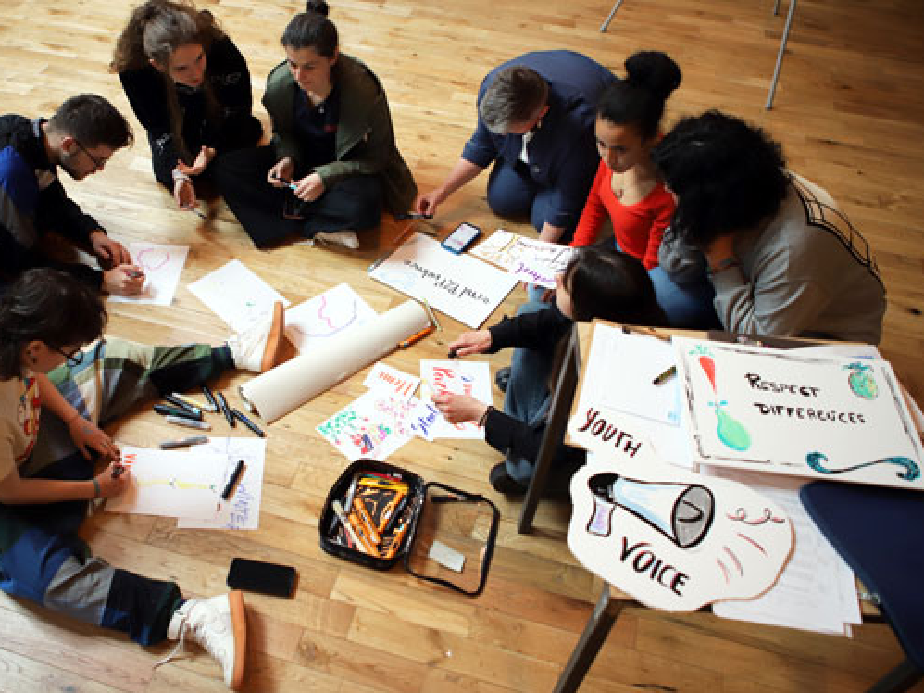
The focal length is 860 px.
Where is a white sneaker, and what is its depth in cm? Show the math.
Pixel: (213, 632)
Edges: (186, 601), (243, 669)
Apparent span = sqrt((243 - 186)**2 + (669 - 601)**2) = 89 px
Real span ~ 18.6 cm
Depth = focal length * real span / apparent span = 860 * 18.6 / 89 = 179.7 cm
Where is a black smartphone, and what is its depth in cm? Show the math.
Pixel: (262, 577)
Edges: (228, 571), (295, 582)
Apparent span = sqrt((295 - 228)**2 + (582 - 571)**2) = 68 px
Real span ~ 15.0 cm
Depth = focal length * real span / apparent span = 860 * 15.0 / 68 = 189.7 cm
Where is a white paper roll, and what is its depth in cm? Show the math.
Pixel: (332, 362)
Edges: (252, 404), (424, 312)
Apparent span = sqrt((424 - 252)**2 + (404 - 312)**2) = 195 px
Real span ~ 50.8 cm
Depth = focal length * real span / apparent span = 860 * 50.8 / 195 = 224.0 cm
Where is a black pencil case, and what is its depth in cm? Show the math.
Pixel: (417, 521)
Edges: (326, 499), (491, 551)
Apparent span = sqrt((491 - 326)**2 + (551 - 499)**2) = 173 px
Real span ~ 39.7 cm
Depth = focal length * real span / apparent span = 860 * 39.7 / 173 = 197.4 cm
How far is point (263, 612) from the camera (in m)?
1.869
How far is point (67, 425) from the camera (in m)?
2.039
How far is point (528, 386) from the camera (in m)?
1.999
